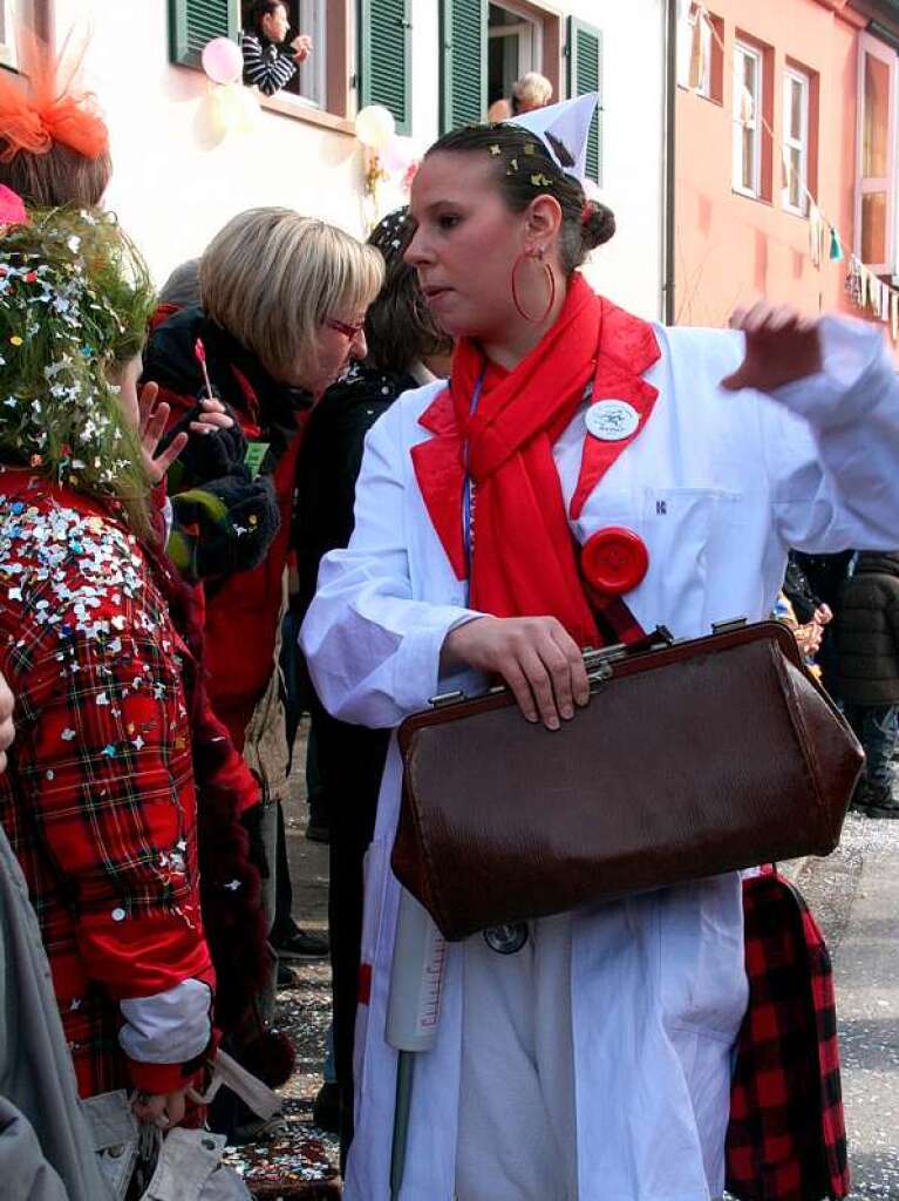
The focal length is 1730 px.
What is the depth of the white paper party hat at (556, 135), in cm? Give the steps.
Opposite edges: (508, 121), (593, 121)
Physical size ~ 12.7 cm
Apparent size = 593 - 508 = 85 px
Distance = focal length * physical size / apparent size = 1730 * 12.7 / 85 = 258.5 cm
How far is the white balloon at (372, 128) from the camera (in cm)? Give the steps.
Opposite edges: (377, 105), (377, 151)
Physical size ~ 29.2 cm
Apparent size = 151 - 105 = 46 px
Distance = focal length * physical size / apparent size = 1730 * 29.2 / 46 = 1098.2 cm
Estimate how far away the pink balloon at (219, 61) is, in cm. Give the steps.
Opposite edges: (222, 37), (222, 86)
Physical size ~ 26.7 cm
Apparent size = 86 - 37 = 49 px
Distance = focal length * physical size / apparent size = 1730 * 26.7 / 49 = 942.7 cm
